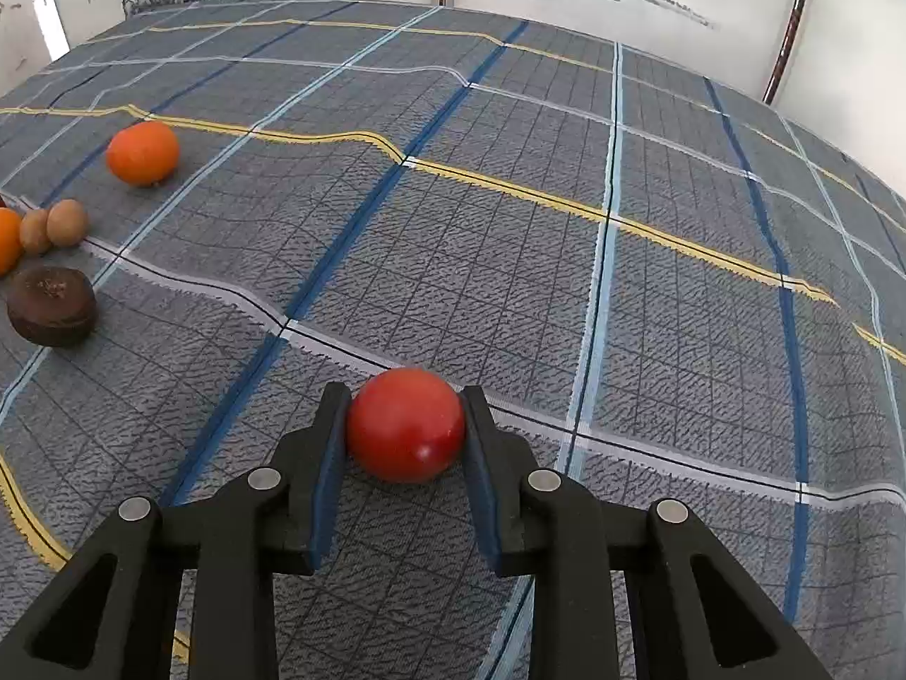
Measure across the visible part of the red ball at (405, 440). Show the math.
Actual span ≈ 3.0 cm
Endpoints: (405, 367), (405, 483)
Span in the image = 483 - 367 = 116 px
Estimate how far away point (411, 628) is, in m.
0.09
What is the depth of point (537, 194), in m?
0.20
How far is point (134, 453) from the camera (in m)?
0.11
